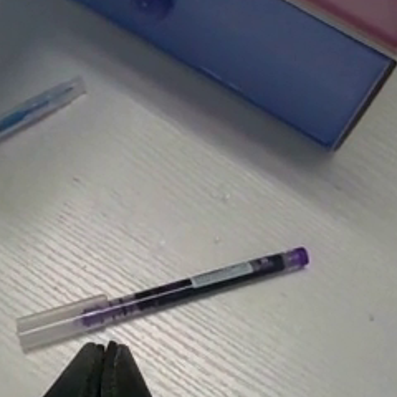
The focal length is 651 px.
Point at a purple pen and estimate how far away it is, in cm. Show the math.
Location: (166, 291)
Edge pixels: (19, 337), (308, 253)
Span in the image = sqrt((308 - 19)^2 + (337 - 253)^2) = 301 px
True span ≈ 14.1 cm
Distance from the camera = focal length * true span / span in the image = 651 * 14.1 / 301 = 30.5 cm
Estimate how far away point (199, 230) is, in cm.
31.8
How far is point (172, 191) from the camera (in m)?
0.324
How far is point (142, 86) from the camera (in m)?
0.340
